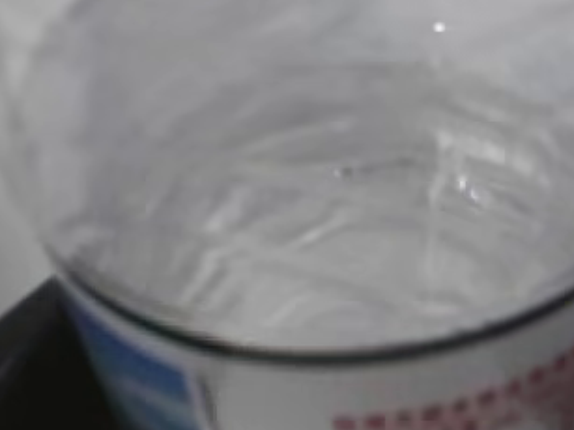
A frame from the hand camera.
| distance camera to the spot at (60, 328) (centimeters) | 10.2 |
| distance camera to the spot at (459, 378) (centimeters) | 6.9 |
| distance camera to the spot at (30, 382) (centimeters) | 9.5 |
